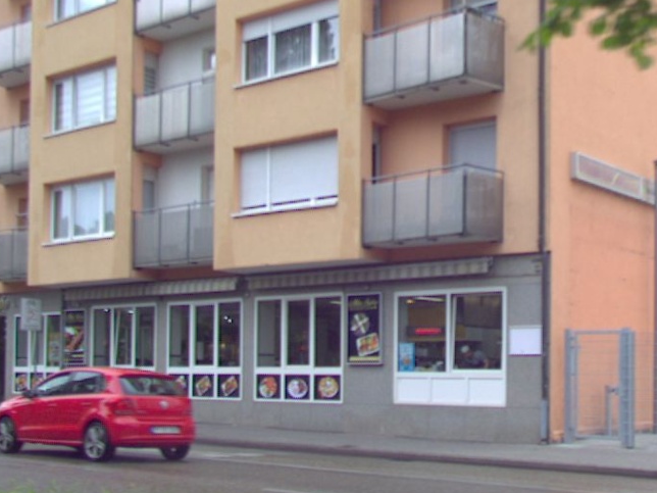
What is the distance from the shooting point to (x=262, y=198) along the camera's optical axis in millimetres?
23460

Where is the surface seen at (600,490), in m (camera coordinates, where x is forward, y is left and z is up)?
(12.99, -3.60, -3.12)

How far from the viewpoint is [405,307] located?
21923mm

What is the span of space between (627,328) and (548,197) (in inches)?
165

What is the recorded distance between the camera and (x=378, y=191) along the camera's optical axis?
71.7 ft

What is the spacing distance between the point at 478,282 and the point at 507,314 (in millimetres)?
957

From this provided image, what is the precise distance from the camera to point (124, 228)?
26.4 metres

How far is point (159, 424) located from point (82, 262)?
1340 cm

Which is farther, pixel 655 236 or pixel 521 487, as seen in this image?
pixel 655 236

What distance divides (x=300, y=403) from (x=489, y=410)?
5199 mm

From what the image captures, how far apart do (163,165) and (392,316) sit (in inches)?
338

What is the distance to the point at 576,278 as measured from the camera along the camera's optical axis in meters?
19.9

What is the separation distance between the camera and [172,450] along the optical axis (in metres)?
14.9

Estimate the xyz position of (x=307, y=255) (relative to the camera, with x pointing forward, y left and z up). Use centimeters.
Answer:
(2202, 39, -21)

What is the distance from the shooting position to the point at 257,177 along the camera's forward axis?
23.7 m

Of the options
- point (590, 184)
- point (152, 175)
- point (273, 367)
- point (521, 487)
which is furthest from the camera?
point (152, 175)

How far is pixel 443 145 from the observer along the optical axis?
2113 cm

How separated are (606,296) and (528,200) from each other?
3004mm

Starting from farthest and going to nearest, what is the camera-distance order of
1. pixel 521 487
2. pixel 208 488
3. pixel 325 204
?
pixel 325 204 → pixel 521 487 → pixel 208 488

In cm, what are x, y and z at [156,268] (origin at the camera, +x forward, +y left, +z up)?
(2580, 419, -57)

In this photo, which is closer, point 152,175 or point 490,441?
point 490,441

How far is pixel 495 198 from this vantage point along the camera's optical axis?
1988 cm

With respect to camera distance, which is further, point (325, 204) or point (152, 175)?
point (152, 175)
